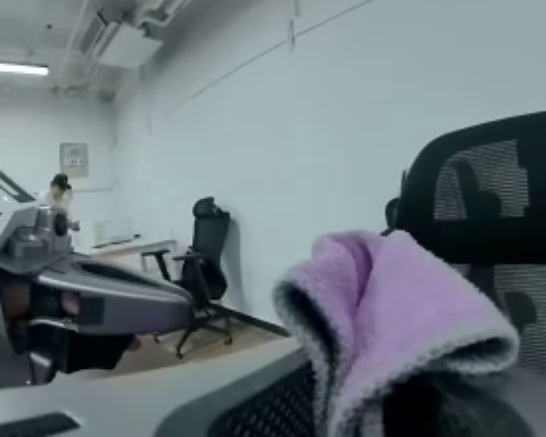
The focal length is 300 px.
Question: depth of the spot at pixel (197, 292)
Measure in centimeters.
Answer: About 230 cm from the camera.

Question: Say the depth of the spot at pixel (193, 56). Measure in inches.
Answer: Its depth is about 112 in.

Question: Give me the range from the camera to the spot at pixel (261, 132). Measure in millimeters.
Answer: Maybe 2146 mm.

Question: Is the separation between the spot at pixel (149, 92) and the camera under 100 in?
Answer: No.

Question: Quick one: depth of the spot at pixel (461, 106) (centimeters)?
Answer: I'd estimate 111 cm.

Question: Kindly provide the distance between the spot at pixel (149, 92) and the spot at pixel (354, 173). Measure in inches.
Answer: Somewhere around 126 in.

